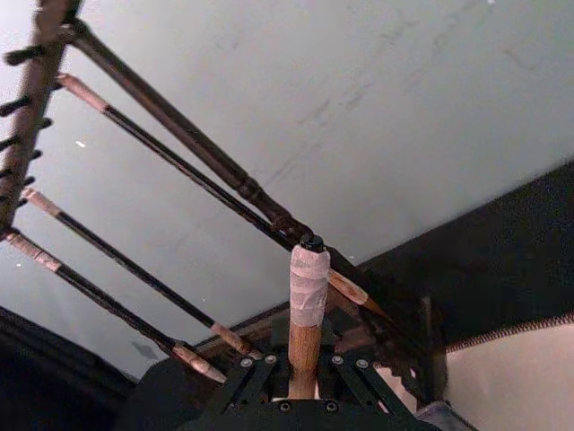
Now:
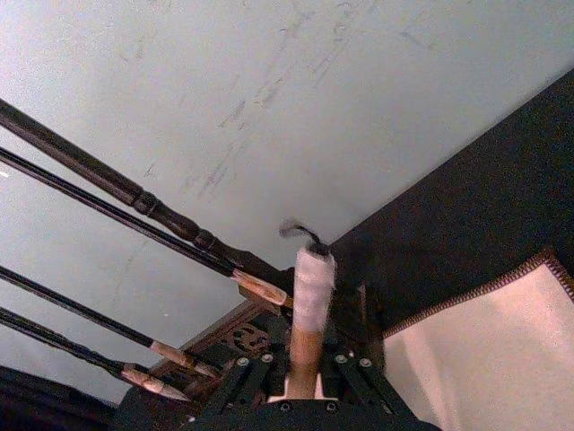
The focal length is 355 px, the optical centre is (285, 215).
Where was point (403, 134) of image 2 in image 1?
[482, 152]
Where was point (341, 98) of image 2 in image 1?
[426, 109]
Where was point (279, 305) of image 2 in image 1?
[358, 305]
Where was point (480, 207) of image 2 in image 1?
[563, 235]
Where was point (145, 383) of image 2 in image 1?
[193, 362]
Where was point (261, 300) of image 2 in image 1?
[340, 297]
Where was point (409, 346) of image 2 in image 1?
[475, 364]
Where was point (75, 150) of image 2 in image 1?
[195, 131]
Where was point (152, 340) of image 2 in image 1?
[213, 322]
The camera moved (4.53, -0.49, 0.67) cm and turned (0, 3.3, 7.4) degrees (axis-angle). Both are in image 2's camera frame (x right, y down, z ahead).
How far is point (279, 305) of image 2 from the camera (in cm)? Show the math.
Match in image 1: (358, 305)
Lens distortion: small
Without the rotation = (358, 305) rotated by (0, -3.3, -7.4) degrees = (348, 295)
Disparity in x = 348 - 279 = 69 px
Pixels from centre = 348 - 285 = 63 px
Depth = (focal length * move right - pixels from centre * move ahead) / disparity = (355 * 4.53 - 63 * 0.67) / 69 = (1608.15 - 42.21) / 69 = 1565.94 / 69 = 22.7 cm
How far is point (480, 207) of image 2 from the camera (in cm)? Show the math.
Match in image 1: (563, 235)
Lens distortion: small
Without the rotation = (563, 235) rotated by (0, -3.3, -7.4) degrees = (532, 201)
Disparity in x = 532 - 480 = 52 px
Pixels from centre = 532 - 285 = 247 px
Depth = (focal length * move right - pixels from centre * move ahead) / disparity = (355 * 4.53 - 247 * 0.67) / 52 = (1608.15 - 165.49) / 52 = 1442.66 / 52 = 27.7 cm
